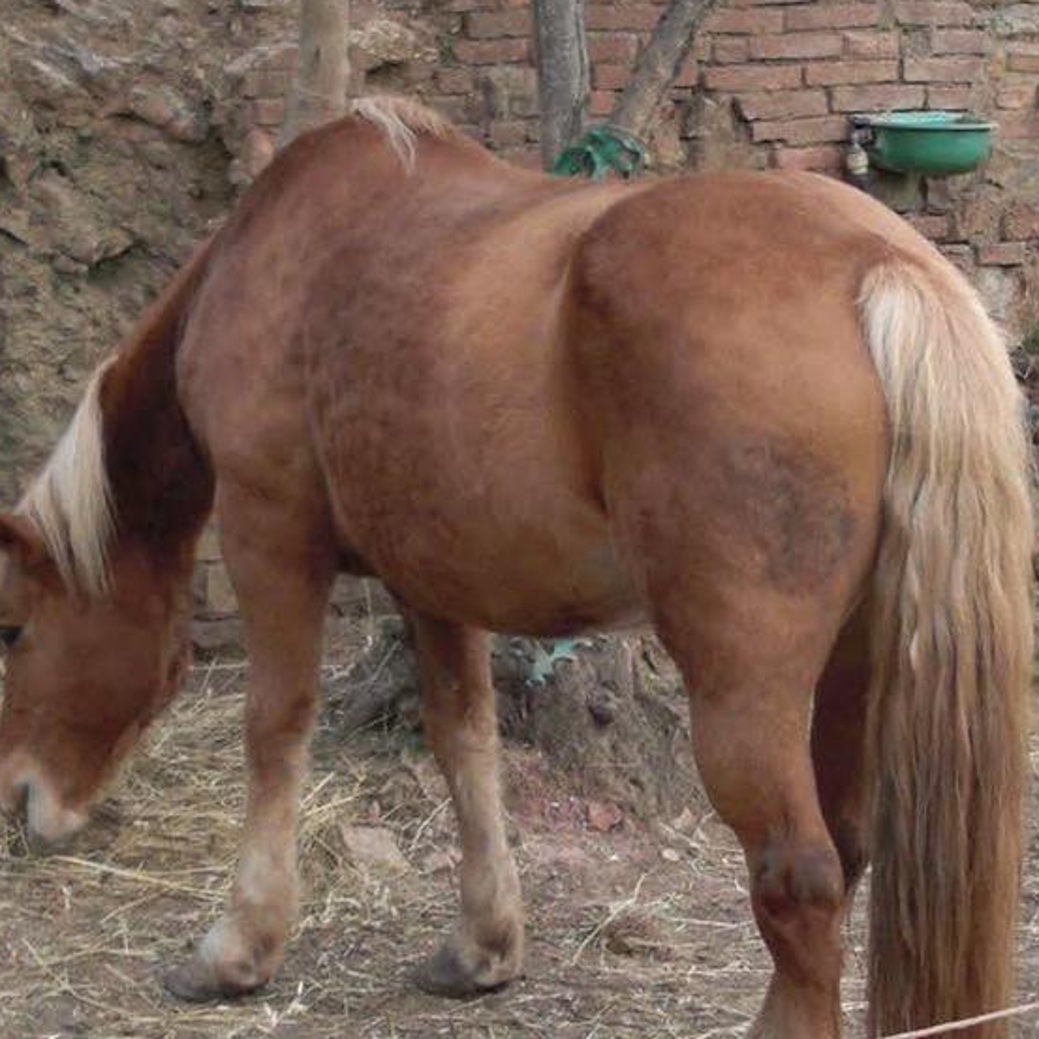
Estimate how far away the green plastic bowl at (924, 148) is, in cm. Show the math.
Opposite edges: (858, 133), (994, 134)
Physical size ≈ 35.1 cm
Size in pixels = √((994 − 858)² + (134 − 133)²) = 136 px
Focal length ≈ 2990 px
Distance = focal length × physical size / size in pixels = 2990 × 35.1 / 136 = 771.7 cm
